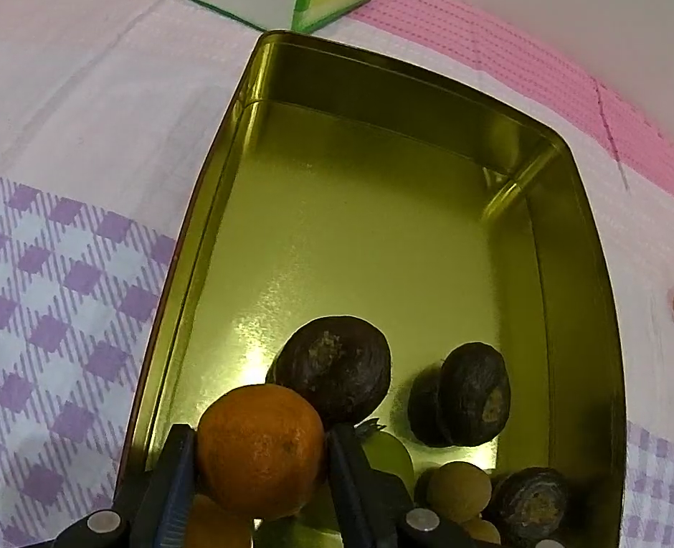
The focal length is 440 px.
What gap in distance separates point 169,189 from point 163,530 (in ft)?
0.494

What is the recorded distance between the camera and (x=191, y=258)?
129 mm

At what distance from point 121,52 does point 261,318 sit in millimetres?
193

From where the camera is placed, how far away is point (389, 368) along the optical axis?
14.7cm

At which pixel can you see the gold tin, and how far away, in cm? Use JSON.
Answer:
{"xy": [585, 239], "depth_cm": 19.3}

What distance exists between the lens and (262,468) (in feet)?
0.331

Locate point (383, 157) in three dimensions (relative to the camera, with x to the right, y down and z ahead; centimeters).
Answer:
(2.6, -6.2, 22.9)

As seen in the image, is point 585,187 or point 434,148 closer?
point 434,148

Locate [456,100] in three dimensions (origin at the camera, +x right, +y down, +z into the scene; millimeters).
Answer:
(65, -92, 215)

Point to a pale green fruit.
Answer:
[386,458]

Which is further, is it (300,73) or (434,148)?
(434,148)

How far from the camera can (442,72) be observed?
0.989ft

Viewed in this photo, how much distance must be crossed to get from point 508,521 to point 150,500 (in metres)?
0.134

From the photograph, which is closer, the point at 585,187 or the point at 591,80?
the point at 585,187

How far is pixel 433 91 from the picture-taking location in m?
0.213

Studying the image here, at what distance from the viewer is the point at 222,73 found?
9.13 inches

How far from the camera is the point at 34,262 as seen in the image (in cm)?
15.0

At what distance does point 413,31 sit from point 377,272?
247 mm

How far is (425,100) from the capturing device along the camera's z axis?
21.9 cm
